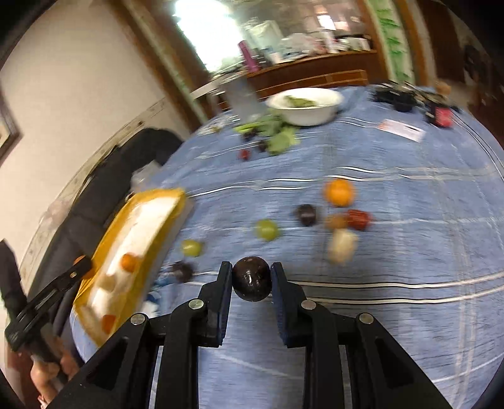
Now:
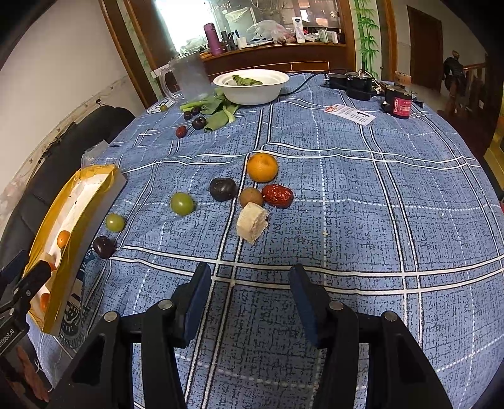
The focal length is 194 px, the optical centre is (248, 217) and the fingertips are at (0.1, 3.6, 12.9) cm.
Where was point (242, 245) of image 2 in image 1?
[334, 268]
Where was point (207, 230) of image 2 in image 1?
[297, 254]
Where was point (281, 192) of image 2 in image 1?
[361, 216]
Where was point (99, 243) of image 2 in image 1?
[177, 269]
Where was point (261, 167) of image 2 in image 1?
[341, 193]
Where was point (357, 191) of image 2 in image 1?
[420, 210]
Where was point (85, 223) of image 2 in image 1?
[155, 247]
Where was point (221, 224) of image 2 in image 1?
[310, 248]
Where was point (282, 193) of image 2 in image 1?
[362, 217]
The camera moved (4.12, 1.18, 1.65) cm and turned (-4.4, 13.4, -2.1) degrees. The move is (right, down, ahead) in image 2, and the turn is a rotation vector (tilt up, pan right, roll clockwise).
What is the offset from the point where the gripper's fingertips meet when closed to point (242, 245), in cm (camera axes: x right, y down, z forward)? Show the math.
Same point in image 1: (334, 268)
Lens distortion: too large to triangulate
Depth by eye ≈ 16.5 cm
Right of the camera = (x - centre x) * depth / focal length = (242 - 248) * 16.5 / 194 = -0.5 cm
Down from the camera = (y - centre y) * depth / focal length = (245 - 217) * 16.5 / 194 = 2.4 cm
From the fingertips = (right, down, depth) - fingertips = (-0.5, 2.4, 16.5) - (0.1, 3.6, 12.9) = (-0.6, -1.2, 3.6) cm
Between the fingers? no
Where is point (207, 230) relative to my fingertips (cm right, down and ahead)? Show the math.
Same point in image 1: (297, 254)
Lens distortion: small
With the camera's turn undone = (297, 254) rotated by (4.4, -13.4, 2.1) degrees = (249, 239)
Disparity in x = 249 - 207 = 42 px
Pixels from centre = 249 - 248 = 1 px
Depth = (focal length * move right - pixels from centre * move ahead) / disparity = (194 * 4.12 - 1 * 1.65) / 42 = (799.28 - 1.65) / 42 = 797.63 / 42 = 19.0 cm
Right of the camera ≈ -4.2 cm
Down from the camera ≈ 1.3 cm
From the fingertips = (right, down, depth) - fingertips = (-4.2, 1.3, 19.0) - (0.1, 3.6, 12.9) = (-4.3, -2.3, 6.1) cm
Between the fingers? no
